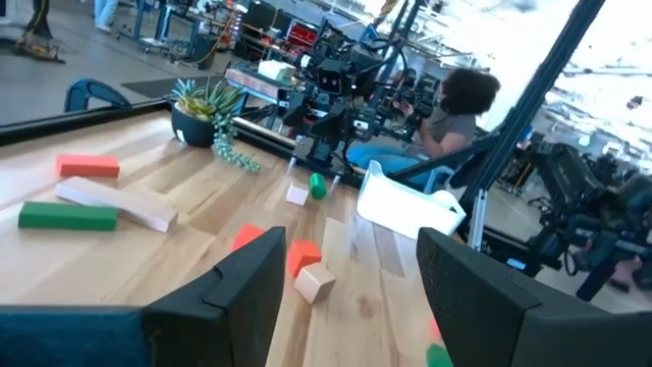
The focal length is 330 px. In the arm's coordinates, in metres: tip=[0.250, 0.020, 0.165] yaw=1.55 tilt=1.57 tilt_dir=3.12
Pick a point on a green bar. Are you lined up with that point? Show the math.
Green bar: at (53, 215)
Where the gripper would land if lowered vertically: below the image
Gap right in the image ≈ -0.222 m
Gap up in the image ≈ 0.183 m
Image right, in the arm's axes = (cos(yaw), sin(yaw)) = (cos(1.55), sin(1.55)) = (0.021, 1.000)
Image up, in the arm's axes = (-sin(yaw), cos(yaw)) = (-1.000, 0.021)
Move = gap right · image right + gap up · image up = -0.222 · (0.021, 1.000) + 0.183 · (-1.000, 0.021) = (-0.188, -0.218) m
New position = tip + move = (0.250, 0.020) + (-0.188, -0.218) = (0.062, -0.198) m
Length of the move = √((-0.188)² + (-0.218)²) = 0.288 m
Lined up (within 0.02 m)? 0.288 ≥ 0.02, so no
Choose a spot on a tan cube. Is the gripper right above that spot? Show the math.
Tan cube: at (316, 279)
Where the gripper would land if lowered vertically: below the image
Gap right in the image ≈ 0.039 m
Gap up in the image ≈ 0.205 m
Image right, in the arm's axes = (cos(yaw), sin(yaw)) = (cos(1.55), sin(1.55)) = (0.021, 1.000)
Image up, in the arm's axes = (-sin(yaw), cos(yaw)) = (-1.000, 0.021)
Move = gap right · image right + gap up · image up = 0.039 · (0.021, 1.000) + 0.205 · (-1.000, 0.021) = (-0.204, 0.043) m
New position = tip + move = (0.250, 0.020) + (-0.204, 0.043) = (0.046, 0.063) m
Length of the move = √((-0.204)² + 0.043²) = 0.208 m
Lined up (within 0.02 m)? 0.208 ≥ 0.02, so no
